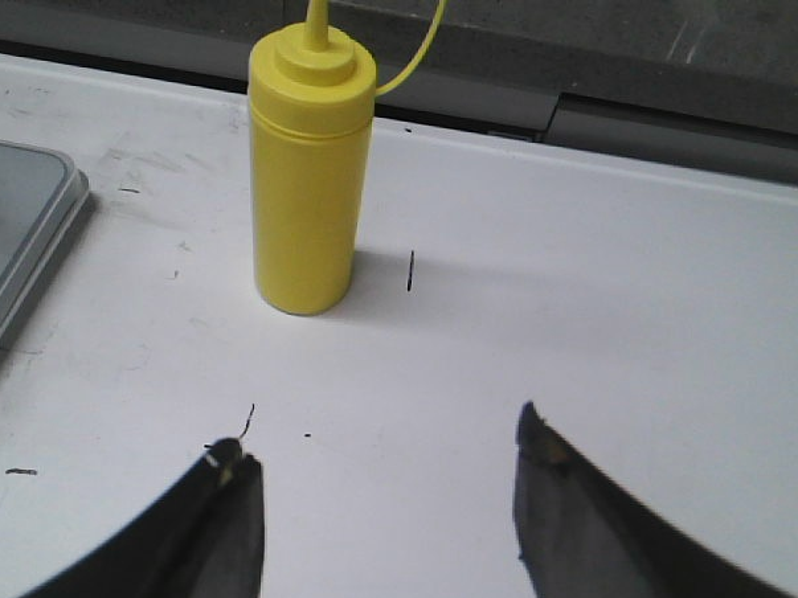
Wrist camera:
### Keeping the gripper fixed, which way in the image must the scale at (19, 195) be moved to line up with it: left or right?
right

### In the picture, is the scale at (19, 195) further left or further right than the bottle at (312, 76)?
left

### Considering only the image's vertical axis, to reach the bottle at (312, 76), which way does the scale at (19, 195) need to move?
up

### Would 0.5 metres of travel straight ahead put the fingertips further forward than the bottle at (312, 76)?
Yes.

